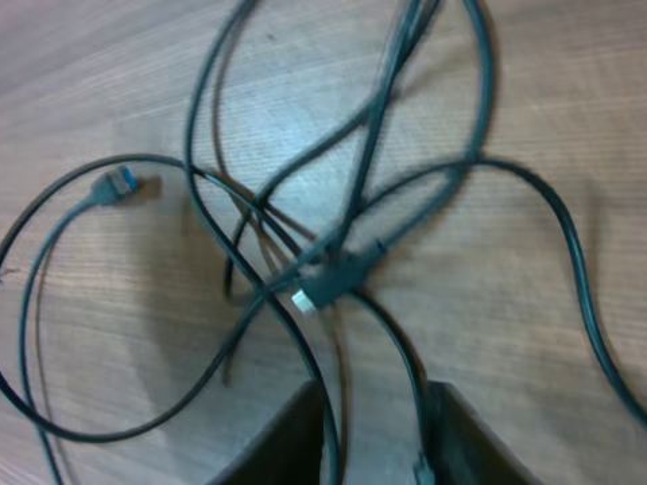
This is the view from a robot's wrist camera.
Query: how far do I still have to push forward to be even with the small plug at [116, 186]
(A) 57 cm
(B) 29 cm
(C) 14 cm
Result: C
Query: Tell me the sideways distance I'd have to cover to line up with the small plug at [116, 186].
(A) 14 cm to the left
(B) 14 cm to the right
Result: A
